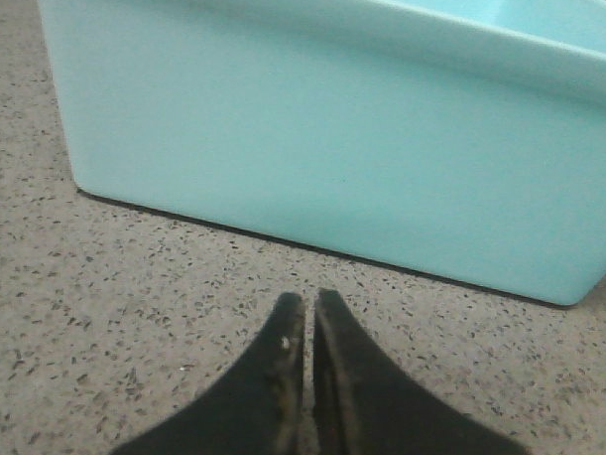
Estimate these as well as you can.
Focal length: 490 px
The straight-line distance between the blue box at (318, 142) and the spot at pixel (30, 307) is 10.9 cm.
The straight-line distance between the spot at pixel (557, 211) and the spot at pixel (67, 284) is 17.5 cm.
The straight-line distance between the spot at pixel (80, 60) and the spot at pixel (179, 82) is 3.3 cm.
The straight-line distance between the spot at pixel (583, 128) and the spot at pixel (96, 429) is 17.0 cm.
The difference in camera distance, the spot at pixel (179, 82) minus the spot at pixel (96, 429), is 2.9 cm.
From the viewpoint of this photo, the blue box at (318, 142) is 17.2 cm away.
The distance between the camera and the spot at pixel (67, 284) comes out to 17.0 cm.
The camera sees the spot at pixel (583, 128) at a depth of 15.6 cm.
